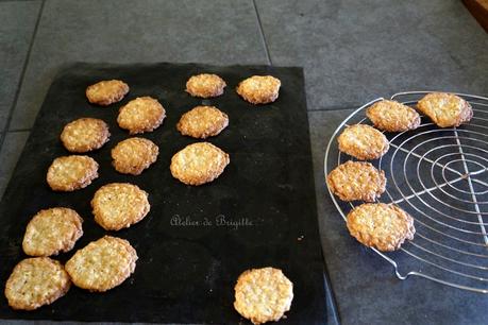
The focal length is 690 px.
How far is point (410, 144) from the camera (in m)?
0.82
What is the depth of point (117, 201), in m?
0.75
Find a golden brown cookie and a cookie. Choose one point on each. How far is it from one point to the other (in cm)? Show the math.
Golden brown cookie: at (381, 225), depth ~ 71.6 cm
Cookie: at (102, 263), depth ~ 69.8 cm
Offset across the image ~ 28.7 cm
Depth offset = 71.6 - 69.8 = 1.8 cm
Total distance = sqrt(offset across the image**2 + depth offset**2) = sqrt(28.7**2 + 1.8**2) = 28.8 cm
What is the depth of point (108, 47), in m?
0.99
